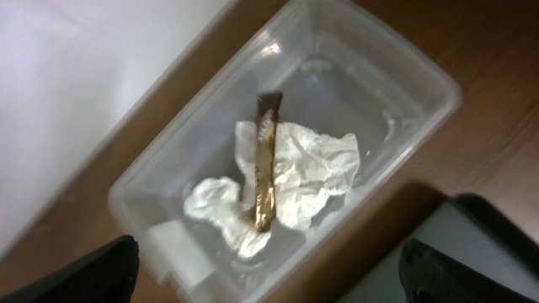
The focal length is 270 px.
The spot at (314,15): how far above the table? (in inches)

3.1 inches.

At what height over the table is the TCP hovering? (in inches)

10.4 inches.

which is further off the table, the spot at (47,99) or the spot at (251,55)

The spot at (47,99).

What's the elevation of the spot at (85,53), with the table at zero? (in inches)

4.8 inches.

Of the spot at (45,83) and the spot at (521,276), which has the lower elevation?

The spot at (521,276).

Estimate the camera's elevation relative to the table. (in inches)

14.2 inches.

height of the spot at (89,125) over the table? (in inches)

1.9 inches.

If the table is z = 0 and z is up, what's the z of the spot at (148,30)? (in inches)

3.2 inches.

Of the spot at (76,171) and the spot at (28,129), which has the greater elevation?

The spot at (28,129).

